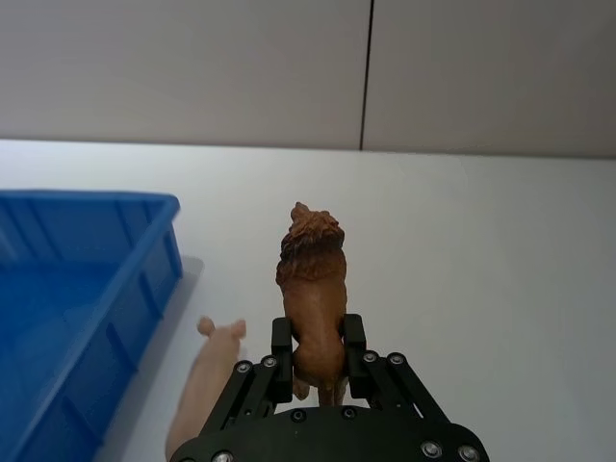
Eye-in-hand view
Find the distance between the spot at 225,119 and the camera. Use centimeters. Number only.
54
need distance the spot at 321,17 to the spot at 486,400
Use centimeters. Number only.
43
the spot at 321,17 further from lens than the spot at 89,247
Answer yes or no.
yes
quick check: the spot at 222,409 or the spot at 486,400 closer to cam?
spot at 222,409
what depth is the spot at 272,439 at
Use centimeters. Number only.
10
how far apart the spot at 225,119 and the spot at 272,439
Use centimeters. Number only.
50
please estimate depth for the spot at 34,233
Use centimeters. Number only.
33
